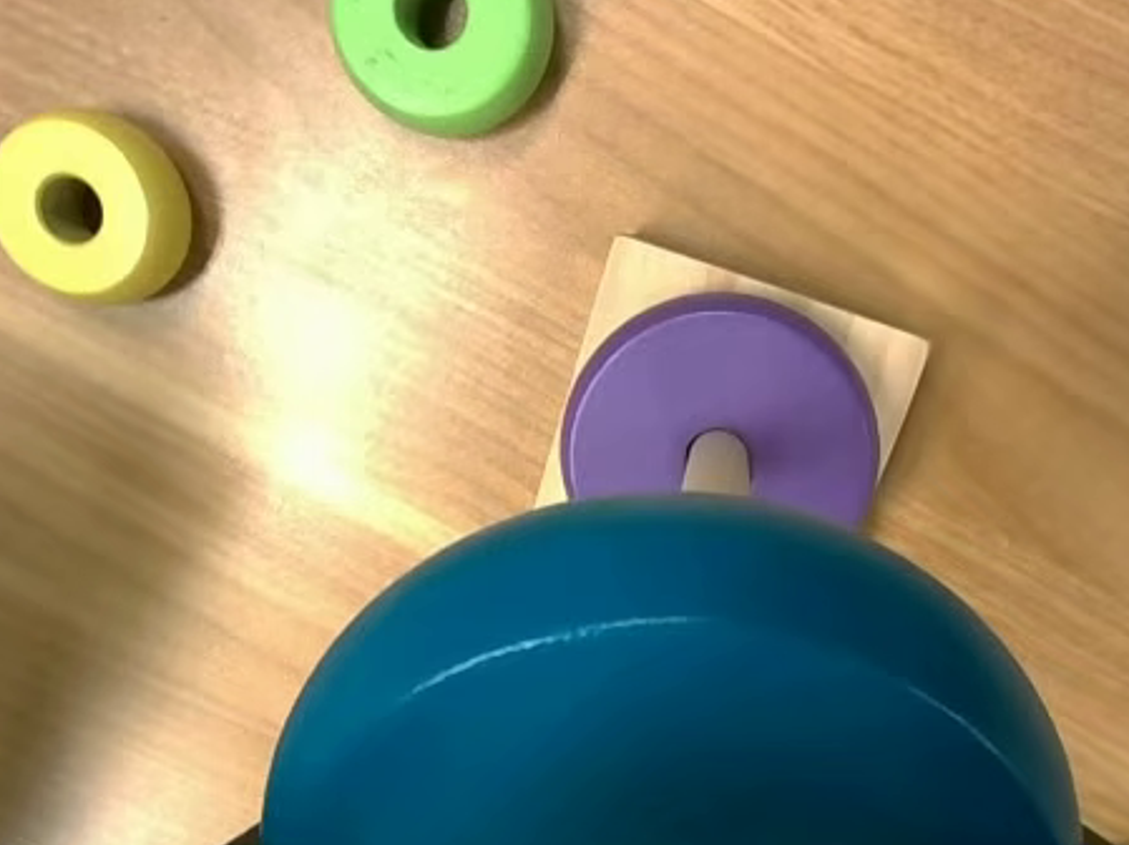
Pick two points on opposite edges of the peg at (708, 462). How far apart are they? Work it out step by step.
Physical size ≈ 1.4 cm
Edge pixels: (686, 461), (749, 465)
Size in the image = √((749 - 686)² + (465 - 461)²) = 63 px
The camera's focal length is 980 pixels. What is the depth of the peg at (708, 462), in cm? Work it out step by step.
Depth = focal length × physical size / size in the image = 980 × 1.4 / 63 = 21.8 cm
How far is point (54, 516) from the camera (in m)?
0.291
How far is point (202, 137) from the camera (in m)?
0.256
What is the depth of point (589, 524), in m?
0.079
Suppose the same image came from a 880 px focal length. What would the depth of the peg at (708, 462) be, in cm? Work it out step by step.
Depth = focal length × physical size / size in the image = 880 × 1.4 / 63 = 19.6 cm
